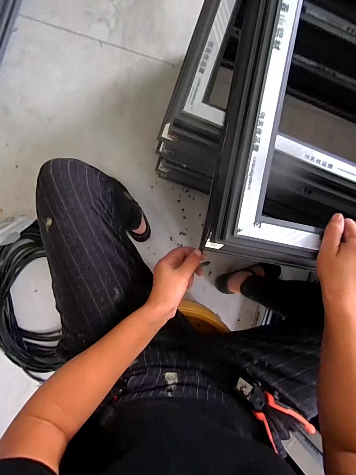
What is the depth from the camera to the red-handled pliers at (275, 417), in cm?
42.3
